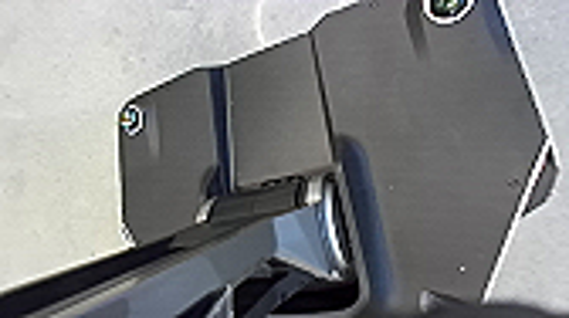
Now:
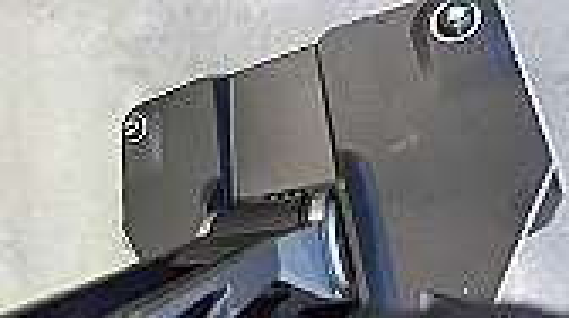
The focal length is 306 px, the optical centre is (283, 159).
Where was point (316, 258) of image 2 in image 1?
[313, 238]
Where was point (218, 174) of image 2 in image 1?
[215, 163]
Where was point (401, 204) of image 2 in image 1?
[397, 187]
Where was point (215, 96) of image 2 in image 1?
[211, 86]
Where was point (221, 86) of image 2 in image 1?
[218, 76]
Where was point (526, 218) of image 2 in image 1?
[522, 195]
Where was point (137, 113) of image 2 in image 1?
[133, 106]
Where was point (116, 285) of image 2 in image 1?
[113, 264]
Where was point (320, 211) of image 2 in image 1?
[316, 194]
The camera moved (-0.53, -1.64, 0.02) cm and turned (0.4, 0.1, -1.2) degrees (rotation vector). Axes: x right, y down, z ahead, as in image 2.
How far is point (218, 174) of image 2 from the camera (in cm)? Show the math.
In image 1: (215, 163)
Lens distortion: small
Corrected for the turn = (215, 163) rotated by (-0.4, -0.1, 1.2) degrees = (214, 164)
Parallax in y = 164 - 174 = -10 px
Pixels from centre = 164 - 159 = 5 px
Depth = (focal length * move down - pixels from centre * move ahead) / parallax = (306 * (-1.64) - 5 * 0.02) / (-10) = (-501.84 - 0.1) / (-10) = -501.94 / (-10) = 50.2 cm
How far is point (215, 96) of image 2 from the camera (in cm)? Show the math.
In image 1: (211, 86)
Lens distortion: small
Corrected for the turn = (211, 86) rotated by (-0.4, -0.1, 1.2) degrees = (212, 87)
Parallax in y = 87 - 96 = -9 px, too small to triangulate
Depth ~ 53.0 cm
